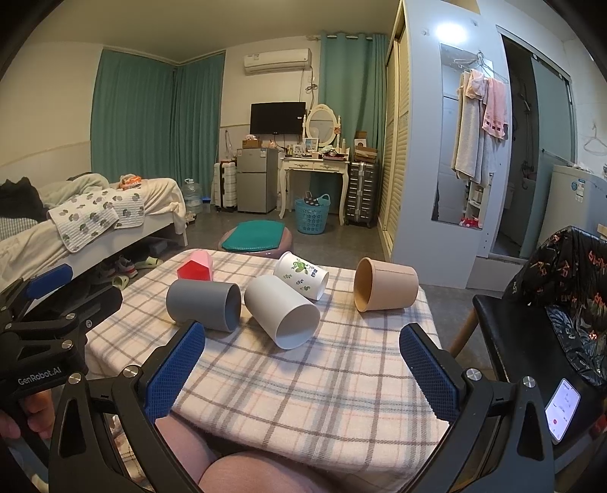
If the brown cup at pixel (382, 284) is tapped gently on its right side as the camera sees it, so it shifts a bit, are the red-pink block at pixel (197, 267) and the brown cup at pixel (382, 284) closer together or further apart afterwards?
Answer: Closer together
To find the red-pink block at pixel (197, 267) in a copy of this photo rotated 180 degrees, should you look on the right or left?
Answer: Right
